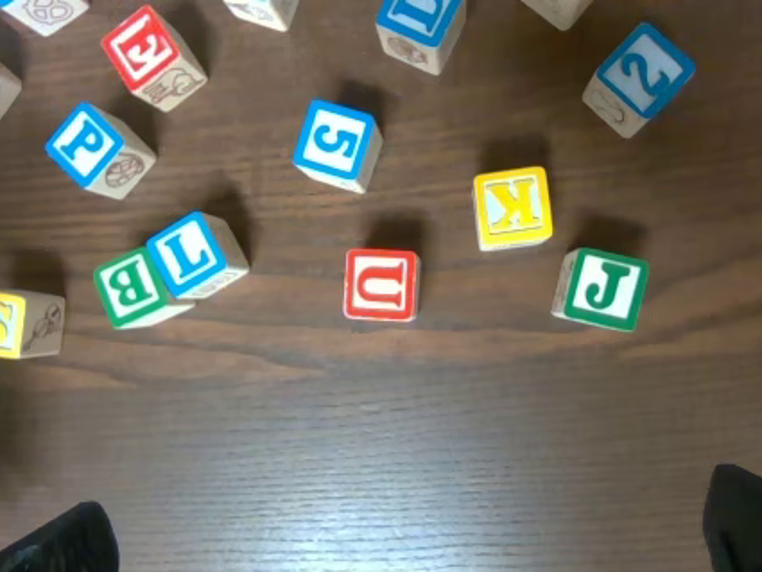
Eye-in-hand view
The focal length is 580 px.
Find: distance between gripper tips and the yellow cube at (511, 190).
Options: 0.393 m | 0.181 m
0.181 m
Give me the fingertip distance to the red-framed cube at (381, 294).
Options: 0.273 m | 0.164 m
0.164 m
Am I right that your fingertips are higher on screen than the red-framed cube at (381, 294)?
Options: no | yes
no
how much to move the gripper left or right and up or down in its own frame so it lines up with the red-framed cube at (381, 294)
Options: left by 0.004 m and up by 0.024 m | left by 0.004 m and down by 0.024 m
left by 0.004 m and down by 0.024 m
